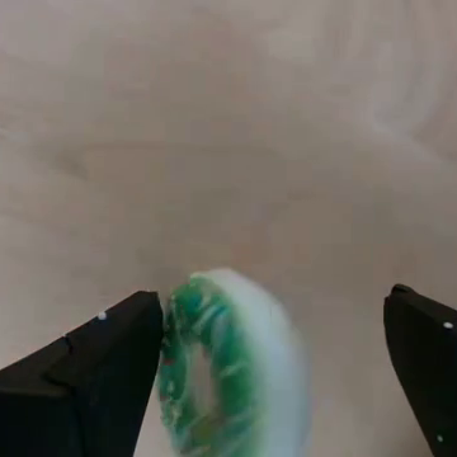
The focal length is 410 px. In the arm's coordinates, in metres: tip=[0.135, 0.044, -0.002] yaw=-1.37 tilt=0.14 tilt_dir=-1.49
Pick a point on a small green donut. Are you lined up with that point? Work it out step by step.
Small green donut: at (221, 366)
Where the gripper would land: (270, 294)
Gap right in the picture ≈ -0.016 m
Gap up in the picture ≈ -0.006 m
Picture right, in the arm's axes = (cos(yaw), sin(yaw)) = (cos(-1.37), sin(-1.37)) = (0.199, -0.980)
Picture up, in the arm's axes = (-sin(yaw), cos(yaw)) = (0.980, 0.199)
Move = gap right × picture right + gap up × picture up = -0.016 × (0.199, -0.980) + (-0.006) × (0.980, 0.199) = (-0.009, 0.014) m
Target = tip + move = (0.135, 0.044) + (-0.009, 0.014) = (0.126, 0.058) m
Distance to move = √((-0.009)² + 0.014²) = 0.017 m
Lined up (within 0.02 m)? 0.017 < 0.02, so yes
